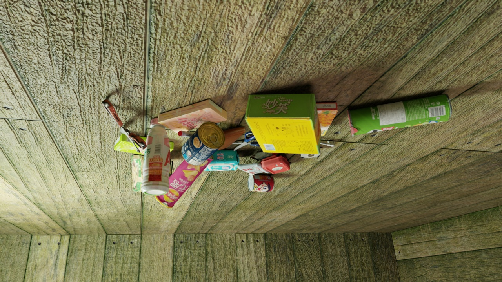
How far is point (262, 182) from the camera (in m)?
1.421
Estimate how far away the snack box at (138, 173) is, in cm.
117.9
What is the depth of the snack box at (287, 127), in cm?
90.0
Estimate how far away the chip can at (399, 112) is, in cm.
91.1
